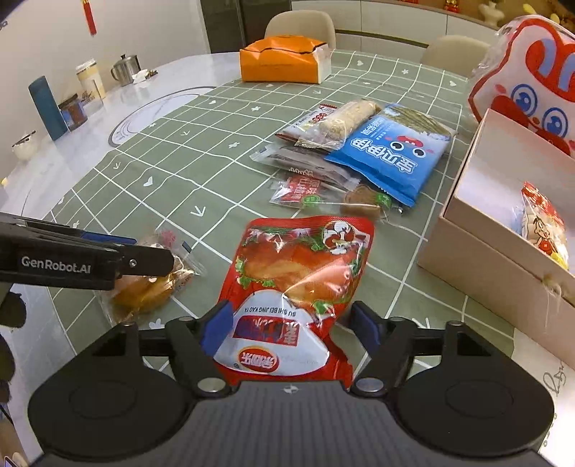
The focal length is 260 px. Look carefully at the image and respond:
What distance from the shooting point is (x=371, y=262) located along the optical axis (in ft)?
0.599

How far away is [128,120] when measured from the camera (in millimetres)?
442

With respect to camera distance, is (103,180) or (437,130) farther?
(103,180)

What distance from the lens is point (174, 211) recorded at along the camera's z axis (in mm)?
234

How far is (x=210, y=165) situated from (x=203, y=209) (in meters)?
0.070

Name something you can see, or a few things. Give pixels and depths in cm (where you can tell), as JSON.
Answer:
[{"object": "blue pack", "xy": [391, 154], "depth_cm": 22.4}, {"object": "open pink box", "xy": [503, 215], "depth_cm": 19.8}, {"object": "red roast-duck snack pouch", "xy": [298, 266], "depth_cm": 14.0}, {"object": "blue bottle", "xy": [46, 107]}, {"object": "marble table", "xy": [93, 120], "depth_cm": 52.5}, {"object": "red-and-white bunny bag", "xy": [528, 72]}]

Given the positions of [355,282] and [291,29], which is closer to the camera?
[355,282]

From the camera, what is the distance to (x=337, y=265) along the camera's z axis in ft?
0.454

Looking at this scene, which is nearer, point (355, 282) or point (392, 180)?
point (355, 282)

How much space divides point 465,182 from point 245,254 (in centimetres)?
22.7

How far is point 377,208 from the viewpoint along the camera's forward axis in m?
0.202

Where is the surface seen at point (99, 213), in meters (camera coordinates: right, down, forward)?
(-0.219, -0.034, 0.251)

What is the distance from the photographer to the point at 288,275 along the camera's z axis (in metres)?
0.138

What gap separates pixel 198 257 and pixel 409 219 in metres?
0.171

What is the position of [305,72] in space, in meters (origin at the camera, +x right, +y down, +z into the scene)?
(0.026, -0.295, 0.397)

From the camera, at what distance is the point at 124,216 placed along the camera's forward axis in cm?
24.0

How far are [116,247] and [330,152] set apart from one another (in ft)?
0.657

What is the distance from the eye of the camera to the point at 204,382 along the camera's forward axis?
0.183ft
